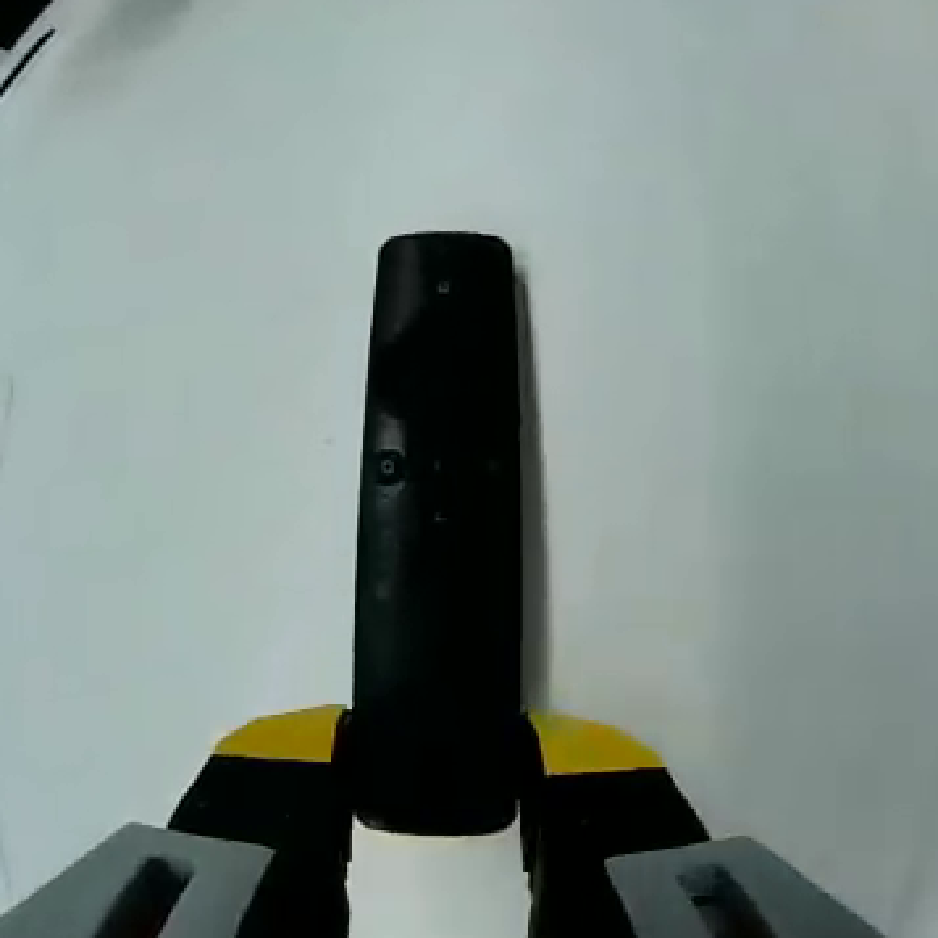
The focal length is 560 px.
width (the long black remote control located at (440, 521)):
3.6 cm
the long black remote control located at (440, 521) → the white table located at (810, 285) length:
12.2 cm
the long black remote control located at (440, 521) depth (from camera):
11.7 cm
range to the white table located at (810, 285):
12.9 cm
